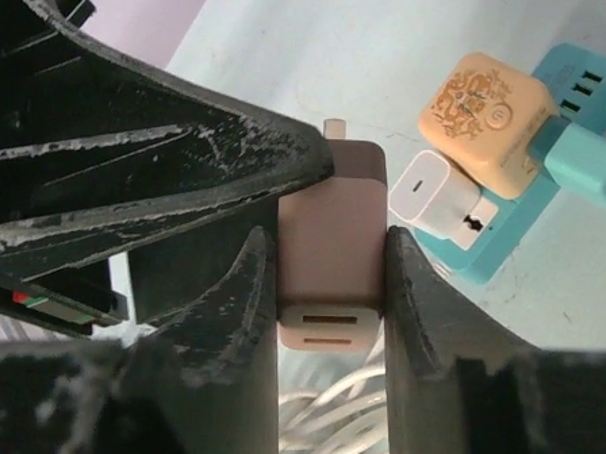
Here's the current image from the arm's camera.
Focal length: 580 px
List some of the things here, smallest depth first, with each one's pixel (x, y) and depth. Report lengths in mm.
orange cube charger: [486, 115]; 306 mm
white plug adapter: [433, 195]; 328 mm

